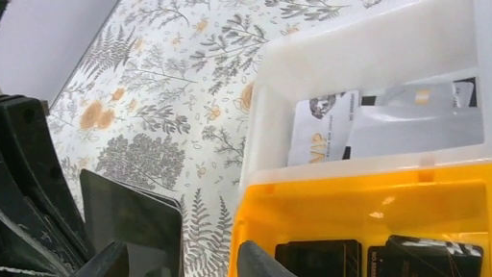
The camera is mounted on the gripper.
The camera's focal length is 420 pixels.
What's the approach-axis offset to the large orange plastic compartment bin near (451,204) from the fingertips? A rough figure will do.
Approximately 2 inches
How far should the hand move laterally to line up with the large orange plastic compartment bin? A rough figure will do.
Right: 6 inches
Check the distance from my fingertips to the glossy black VIP card near (131,216). A rough figure will do.
Approximately 1 inch
